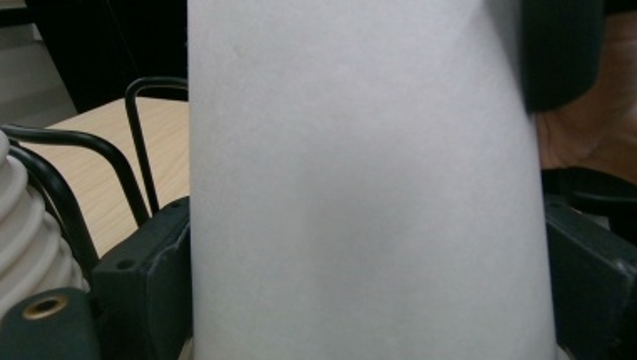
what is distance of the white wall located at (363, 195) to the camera approx. 5.2 cm
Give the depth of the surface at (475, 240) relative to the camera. approx. 5.4 cm
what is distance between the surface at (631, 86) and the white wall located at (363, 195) approx. 14.8 cm
